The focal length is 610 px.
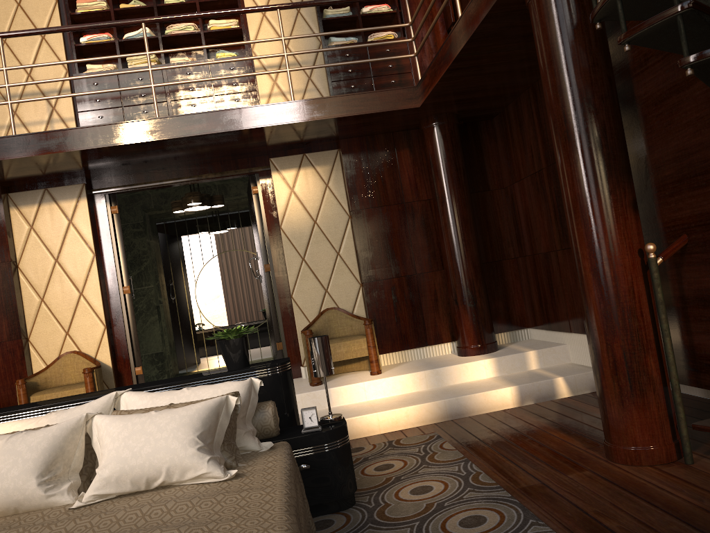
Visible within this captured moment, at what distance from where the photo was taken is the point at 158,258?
6.85m

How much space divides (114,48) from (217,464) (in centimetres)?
441

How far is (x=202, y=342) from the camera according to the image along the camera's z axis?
6.88m

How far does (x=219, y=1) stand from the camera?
535 cm

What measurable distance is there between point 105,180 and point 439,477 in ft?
12.3

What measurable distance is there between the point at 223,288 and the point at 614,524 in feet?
17.7

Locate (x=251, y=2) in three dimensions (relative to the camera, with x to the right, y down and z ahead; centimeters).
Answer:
(-88, -224, 522)

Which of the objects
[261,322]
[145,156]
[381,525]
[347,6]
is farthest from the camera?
[261,322]

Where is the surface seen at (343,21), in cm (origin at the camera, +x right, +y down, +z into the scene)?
(-10, -220, 553)

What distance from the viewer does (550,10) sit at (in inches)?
108

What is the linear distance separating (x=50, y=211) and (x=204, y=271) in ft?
7.19

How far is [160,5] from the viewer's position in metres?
5.27

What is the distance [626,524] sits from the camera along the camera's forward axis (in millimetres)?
2118

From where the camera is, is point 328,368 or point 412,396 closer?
point 328,368

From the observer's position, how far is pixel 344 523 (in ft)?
8.28

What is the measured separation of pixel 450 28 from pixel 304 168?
1804 millimetres

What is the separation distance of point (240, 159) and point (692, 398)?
3.79 meters

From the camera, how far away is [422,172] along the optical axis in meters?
5.22

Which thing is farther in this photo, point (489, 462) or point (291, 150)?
point (291, 150)

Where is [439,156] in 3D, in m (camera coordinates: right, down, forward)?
(0.67, -0.87, 4.88)

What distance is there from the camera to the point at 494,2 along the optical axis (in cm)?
299

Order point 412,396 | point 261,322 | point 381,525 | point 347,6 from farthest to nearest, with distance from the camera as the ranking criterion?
1. point 261,322
2. point 347,6
3. point 412,396
4. point 381,525

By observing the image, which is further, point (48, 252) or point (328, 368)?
point (48, 252)
